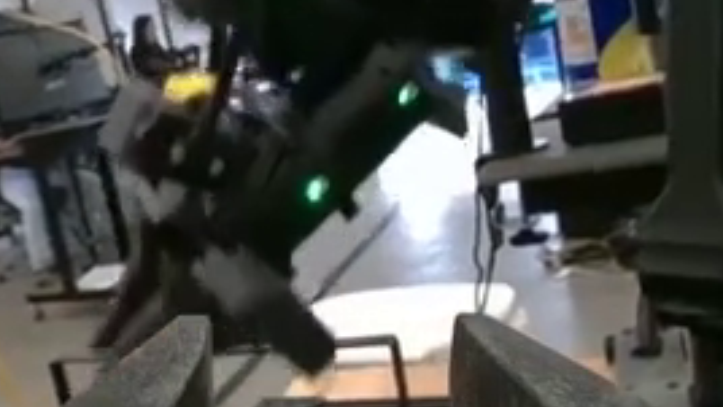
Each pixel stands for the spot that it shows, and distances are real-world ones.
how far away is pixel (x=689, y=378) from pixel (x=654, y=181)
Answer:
approx 11.0 inches
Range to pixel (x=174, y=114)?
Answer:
It's 14.6 inches away.
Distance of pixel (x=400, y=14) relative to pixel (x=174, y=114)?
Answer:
About 4.3 inches.
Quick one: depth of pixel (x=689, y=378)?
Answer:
The camera is 26.1 inches from pixel (x=689, y=378).
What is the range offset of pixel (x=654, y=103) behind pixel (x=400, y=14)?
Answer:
It's 21.0 inches deeper.
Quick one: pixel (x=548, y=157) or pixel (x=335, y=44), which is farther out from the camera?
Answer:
Pixel (x=548, y=157) is farther.
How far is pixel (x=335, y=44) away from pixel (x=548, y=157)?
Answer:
Close to 24.0 inches.
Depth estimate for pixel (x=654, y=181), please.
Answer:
Roughly 35.2 inches.
